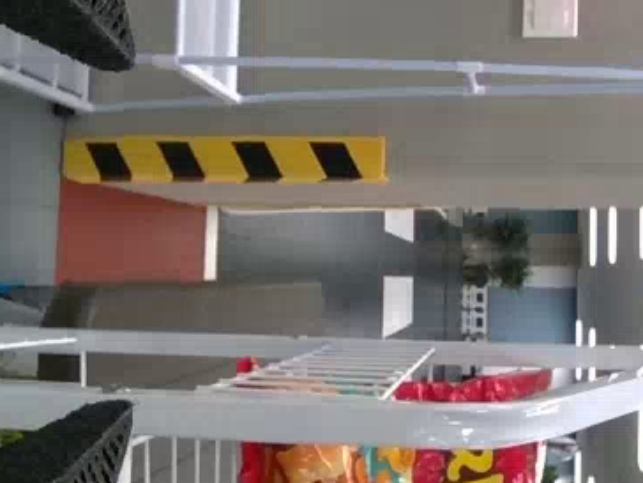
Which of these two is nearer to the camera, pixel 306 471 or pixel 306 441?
pixel 306 441

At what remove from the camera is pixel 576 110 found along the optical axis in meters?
1.465

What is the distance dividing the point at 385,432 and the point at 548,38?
1437 millimetres

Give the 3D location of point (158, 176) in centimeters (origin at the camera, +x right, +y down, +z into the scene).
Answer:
(-38.8, -15.8, 172.5)

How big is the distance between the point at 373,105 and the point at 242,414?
139.4 cm

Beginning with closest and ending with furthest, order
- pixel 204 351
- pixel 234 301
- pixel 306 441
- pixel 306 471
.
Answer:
pixel 306 441 → pixel 306 471 → pixel 204 351 → pixel 234 301

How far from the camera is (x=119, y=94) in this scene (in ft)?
5.690

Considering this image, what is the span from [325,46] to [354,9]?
0.359 ft

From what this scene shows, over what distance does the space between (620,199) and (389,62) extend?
95.4 centimetres

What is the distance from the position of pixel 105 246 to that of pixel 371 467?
65.00 inches

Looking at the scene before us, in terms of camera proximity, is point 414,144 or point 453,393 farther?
point 414,144

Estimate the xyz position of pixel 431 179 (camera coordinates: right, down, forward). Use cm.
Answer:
(26.6, -14.8, 164.5)

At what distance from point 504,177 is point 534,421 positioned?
140.3 centimetres

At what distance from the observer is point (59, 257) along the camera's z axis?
1.764 meters

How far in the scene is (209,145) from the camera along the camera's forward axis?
168.5 cm

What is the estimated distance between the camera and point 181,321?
2.442 ft

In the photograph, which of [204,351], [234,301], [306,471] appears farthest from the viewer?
[234,301]

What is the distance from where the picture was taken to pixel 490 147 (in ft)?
4.959

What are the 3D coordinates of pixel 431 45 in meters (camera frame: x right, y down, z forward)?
(0.254, -0.450, 1.567)

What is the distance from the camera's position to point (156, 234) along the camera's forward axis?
2199 mm

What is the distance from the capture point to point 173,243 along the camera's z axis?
229.2cm

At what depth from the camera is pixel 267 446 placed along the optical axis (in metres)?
0.395

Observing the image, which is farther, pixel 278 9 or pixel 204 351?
pixel 278 9
